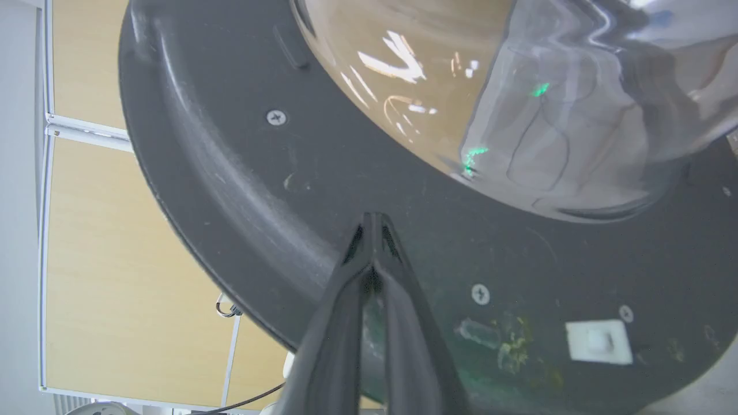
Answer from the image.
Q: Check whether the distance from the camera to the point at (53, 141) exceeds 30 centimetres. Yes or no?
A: yes
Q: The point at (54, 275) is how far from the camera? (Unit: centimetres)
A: 66.1 centimetres or so.
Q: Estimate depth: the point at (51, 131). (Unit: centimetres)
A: Roughly 60.5 centimetres from the viewpoint.
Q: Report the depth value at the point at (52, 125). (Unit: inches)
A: Roughly 23.8 inches.
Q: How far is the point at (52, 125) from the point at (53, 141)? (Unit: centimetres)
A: Straight line: 3.5 centimetres.
